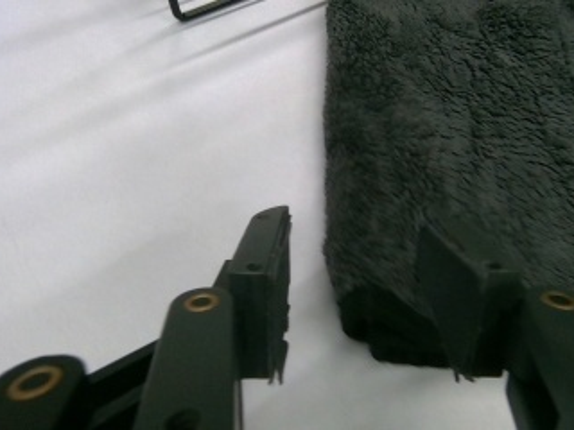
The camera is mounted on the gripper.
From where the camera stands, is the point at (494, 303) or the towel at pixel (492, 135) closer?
point at (494, 303)
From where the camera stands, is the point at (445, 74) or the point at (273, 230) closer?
point at (273, 230)
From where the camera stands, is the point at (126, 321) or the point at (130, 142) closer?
point at (126, 321)
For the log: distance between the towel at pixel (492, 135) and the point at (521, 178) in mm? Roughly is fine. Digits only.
23
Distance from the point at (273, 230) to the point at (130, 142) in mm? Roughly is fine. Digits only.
105
